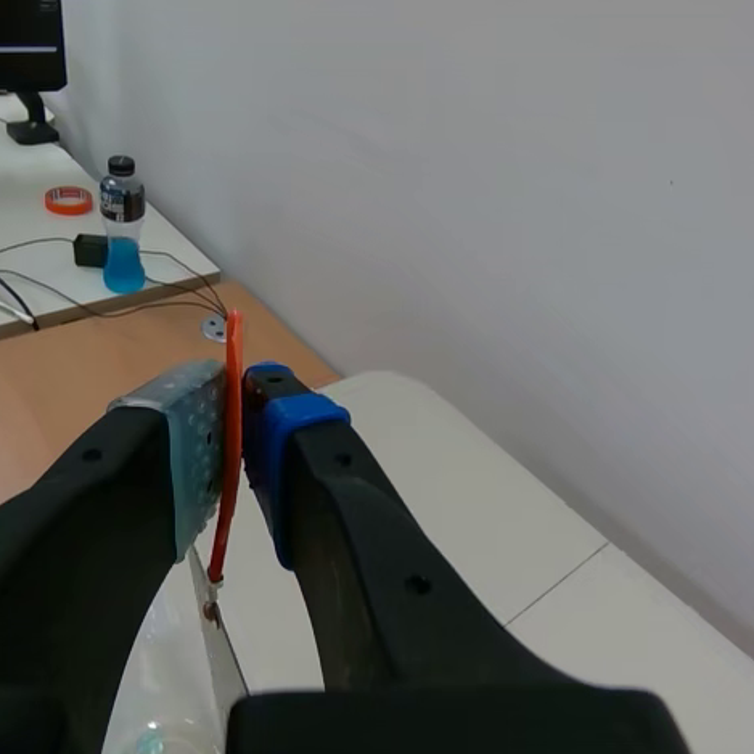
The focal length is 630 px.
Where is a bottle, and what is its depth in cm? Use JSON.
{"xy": [121, 193], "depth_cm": 93.9}
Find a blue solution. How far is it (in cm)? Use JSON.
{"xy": [121, 274], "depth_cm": 104.6}
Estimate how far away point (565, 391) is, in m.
0.680
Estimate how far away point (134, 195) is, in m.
0.949
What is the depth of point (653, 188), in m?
0.547
